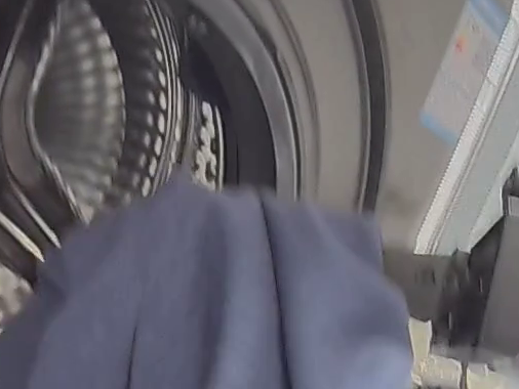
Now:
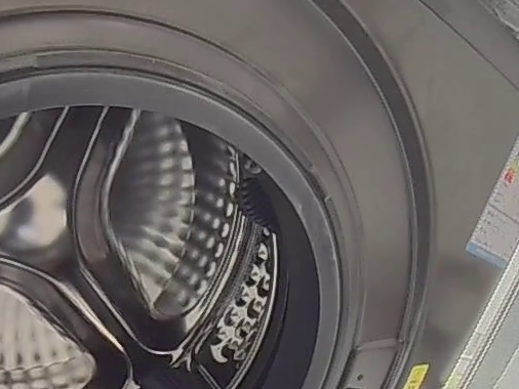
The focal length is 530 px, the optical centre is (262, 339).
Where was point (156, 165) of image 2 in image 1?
[83, 72]
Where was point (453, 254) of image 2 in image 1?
[408, 122]
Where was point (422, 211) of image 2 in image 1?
[374, 76]
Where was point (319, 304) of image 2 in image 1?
[275, 173]
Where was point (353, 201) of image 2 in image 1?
[304, 61]
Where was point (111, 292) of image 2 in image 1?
[44, 210]
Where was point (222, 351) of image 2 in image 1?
hidden
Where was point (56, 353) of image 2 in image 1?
out of view
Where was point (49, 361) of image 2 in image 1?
out of view
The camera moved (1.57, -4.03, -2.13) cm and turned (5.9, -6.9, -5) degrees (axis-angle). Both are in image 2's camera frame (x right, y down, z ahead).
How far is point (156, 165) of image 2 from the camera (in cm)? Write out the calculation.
Same point in image 1: (83, 72)
Lens distortion: too large to triangulate
Depth ≈ 53.8 cm
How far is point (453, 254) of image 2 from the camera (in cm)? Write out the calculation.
Same point in image 1: (408, 122)
Lens distortion: too large to triangulate
Depth ≈ 35.9 cm
